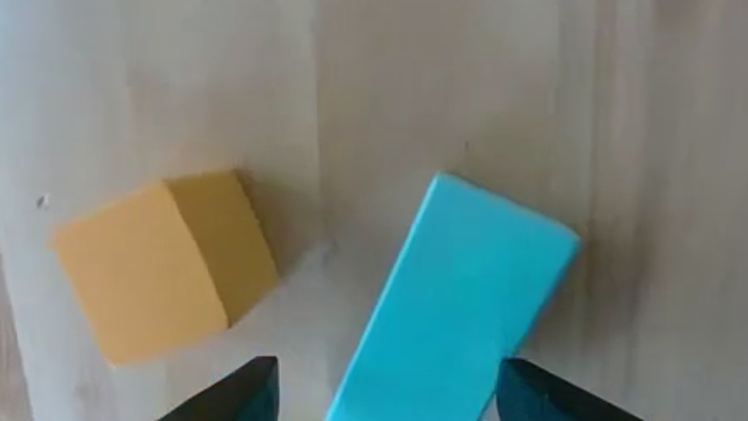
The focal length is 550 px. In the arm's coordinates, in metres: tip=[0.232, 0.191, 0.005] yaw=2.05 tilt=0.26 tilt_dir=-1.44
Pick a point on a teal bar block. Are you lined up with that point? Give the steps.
Teal bar block: at (447, 346)
Spot straight below the gripper: (399, 385)
Gap right in the picture ≈ 0.009 m
Gap up in the picture ≈ 0.009 m
Picture right, in the arm's axes = (cos(yaw), sin(yaw)) = (cos(2.05), sin(2.05)) = (-0.461, 0.887)
Picture up, in the arm's axes = (-sin(yaw), cos(yaw)) = (-0.887, -0.461)
Move = gap right × picture right + gap up × picture up = 0.009 × (-0.461, 0.887) + 0.009 × (-0.887, -0.461) = (-0.012, 0.004) m
Goal = tip + move = (0.232, 0.191) + (-0.012, 0.004) = (0.220, 0.195) m
Length of the move = √((-0.012)² + 0.004²) = 0.013 m
Lined up (within 0.02 m)? 0.013 < 0.02, so yes
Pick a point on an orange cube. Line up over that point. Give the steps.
Orange cube: at (167, 263)
Spot straight below the gripper: (399, 385)
Gap right in the picture ≈ -0.041 m
Gap up in the picture ≈ 0.026 m
Picture right, in the arm's axes = (cos(yaw), sin(yaw)) = (cos(2.05), sin(2.05)) = (-0.461, 0.887)
Picture up, in the arm's axes = (-sin(yaw), cos(yaw)) = (-0.887, -0.461)
Move = gap right × picture right + gap up × picture up = -0.041 × (-0.461, 0.887) + 0.026 × (-0.887, -0.461) = (-0.004, -0.048) m
Goal = tip + move = (0.232, 0.191) + (-0.004, -0.048) = (0.228, 0.143) m
Length of the move = √((-0.004)² + (-0.048)²) = 0.048 m
Lined up before the move (within 0.02 m)? 0.048 ≥ 0.02, so no
